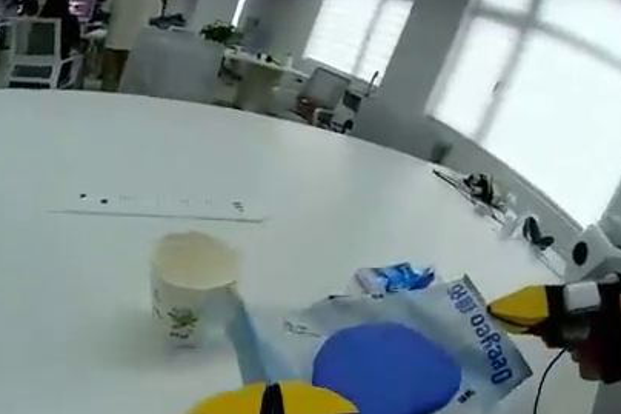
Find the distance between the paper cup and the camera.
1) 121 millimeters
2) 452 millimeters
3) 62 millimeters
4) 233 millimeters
4) 233 millimeters
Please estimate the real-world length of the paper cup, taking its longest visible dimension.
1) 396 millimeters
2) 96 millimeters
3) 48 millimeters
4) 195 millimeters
2) 96 millimeters
